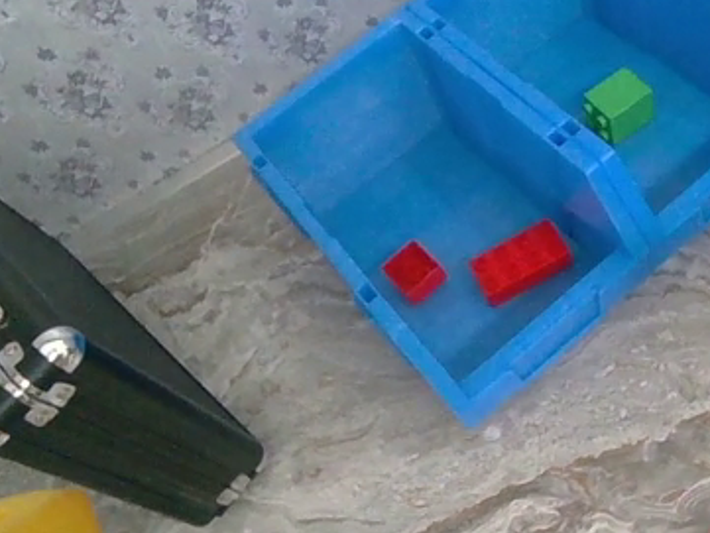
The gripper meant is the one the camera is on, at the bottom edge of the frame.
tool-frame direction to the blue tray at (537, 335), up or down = down
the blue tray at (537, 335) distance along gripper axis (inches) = 12.5
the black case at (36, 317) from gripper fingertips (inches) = 12.8
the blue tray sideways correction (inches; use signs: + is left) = -1.7
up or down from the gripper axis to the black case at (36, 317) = down
